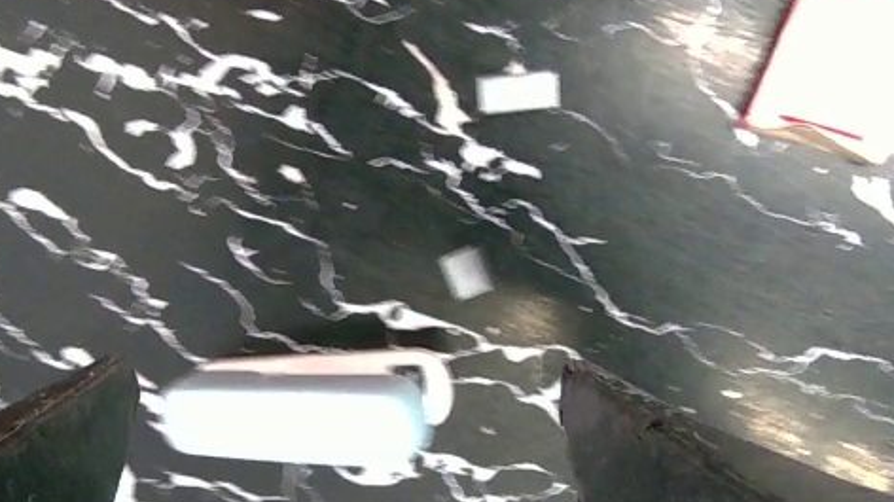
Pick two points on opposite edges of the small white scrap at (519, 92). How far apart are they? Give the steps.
True size ≈ 2.7 cm
Opposite edges: (479, 96), (560, 88)
Size in pixels = sqrt((560 - 479)^2 + (96 - 88)^2) = 81 px
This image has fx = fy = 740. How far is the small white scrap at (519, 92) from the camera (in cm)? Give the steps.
Depth = focal length * true size / size in pixels = 740 * 2.7 / 81 = 24.7 cm
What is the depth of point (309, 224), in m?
0.287
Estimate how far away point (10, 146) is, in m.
0.323
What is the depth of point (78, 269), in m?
0.325
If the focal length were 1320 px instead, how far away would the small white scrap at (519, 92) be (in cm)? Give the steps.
Depth = focal length * true size / size in pixels = 1320 * 2.7 / 81 = 44.0 cm
